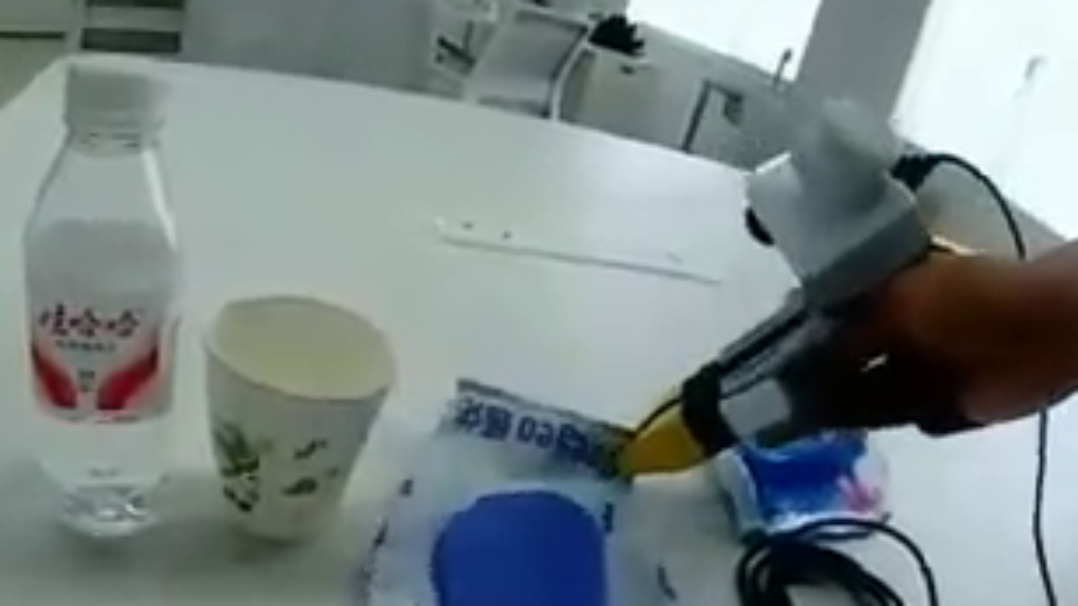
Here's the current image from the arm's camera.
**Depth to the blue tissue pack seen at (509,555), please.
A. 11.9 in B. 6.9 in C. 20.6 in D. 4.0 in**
A.

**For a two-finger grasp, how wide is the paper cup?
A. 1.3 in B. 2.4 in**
B.

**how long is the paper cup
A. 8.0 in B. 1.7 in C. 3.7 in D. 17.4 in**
C.

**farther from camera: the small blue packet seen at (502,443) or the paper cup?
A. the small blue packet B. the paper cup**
A.

